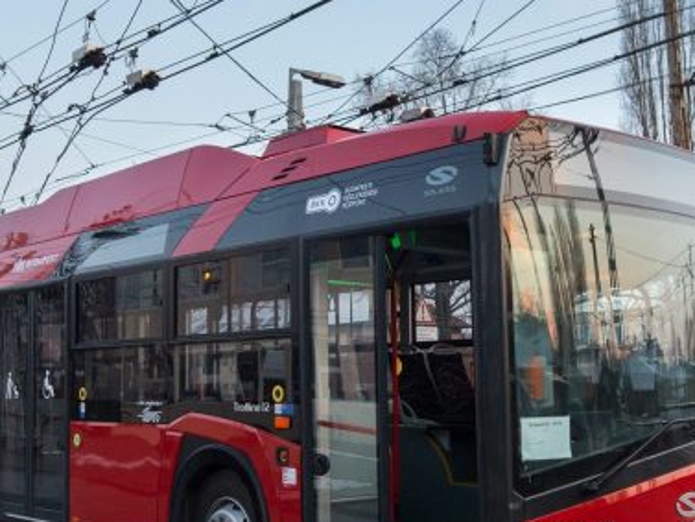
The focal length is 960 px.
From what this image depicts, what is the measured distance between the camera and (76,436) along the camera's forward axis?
28.6ft

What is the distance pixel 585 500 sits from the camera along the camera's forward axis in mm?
5200

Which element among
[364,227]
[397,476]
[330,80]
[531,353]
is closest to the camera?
[531,353]

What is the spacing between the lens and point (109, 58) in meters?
11.6

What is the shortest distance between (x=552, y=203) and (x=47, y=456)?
5.90 metres

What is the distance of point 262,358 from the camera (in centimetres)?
679

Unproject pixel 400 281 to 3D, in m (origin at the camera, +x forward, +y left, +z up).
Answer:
(7.85, -0.43, -0.16)

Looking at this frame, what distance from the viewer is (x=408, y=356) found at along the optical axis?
796 centimetres

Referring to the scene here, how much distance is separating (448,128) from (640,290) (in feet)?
4.89

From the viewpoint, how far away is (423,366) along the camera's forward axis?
7.94 meters

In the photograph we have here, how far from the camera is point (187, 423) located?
24.4 feet

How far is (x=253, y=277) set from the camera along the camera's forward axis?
23.0ft

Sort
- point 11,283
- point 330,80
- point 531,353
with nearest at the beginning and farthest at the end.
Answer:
point 531,353 < point 11,283 < point 330,80

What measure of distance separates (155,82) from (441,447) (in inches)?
241

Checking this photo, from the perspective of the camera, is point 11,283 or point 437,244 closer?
point 437,244

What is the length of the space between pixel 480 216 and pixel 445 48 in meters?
20.7

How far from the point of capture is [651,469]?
213 inches

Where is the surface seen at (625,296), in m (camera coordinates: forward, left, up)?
(5.64, -1.62, -0.20)

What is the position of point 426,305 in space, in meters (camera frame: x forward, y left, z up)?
(8.08, -0.66, -0.37)

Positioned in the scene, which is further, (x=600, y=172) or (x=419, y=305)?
(x=419, y=305)

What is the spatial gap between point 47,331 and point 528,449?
576 cm

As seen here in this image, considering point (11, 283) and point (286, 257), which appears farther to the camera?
point (11, 283)

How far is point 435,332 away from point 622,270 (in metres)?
2.59
